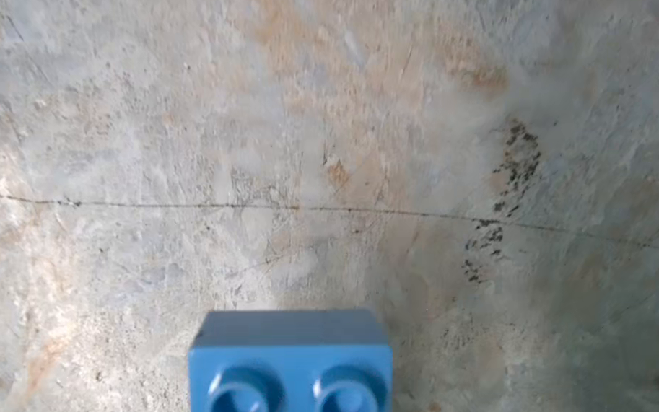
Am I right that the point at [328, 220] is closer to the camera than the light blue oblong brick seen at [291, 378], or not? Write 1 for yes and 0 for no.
0

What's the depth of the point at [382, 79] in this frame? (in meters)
Looks like 0.180 meters.

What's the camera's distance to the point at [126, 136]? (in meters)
Looks like 0.164 meters.

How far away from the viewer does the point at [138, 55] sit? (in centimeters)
It's roughly 16.4 centimeters from the lens.

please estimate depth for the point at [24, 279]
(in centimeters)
I'd say 15.8 centimeters.

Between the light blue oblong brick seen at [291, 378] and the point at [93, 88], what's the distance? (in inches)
Estimated: 5.1 inches.

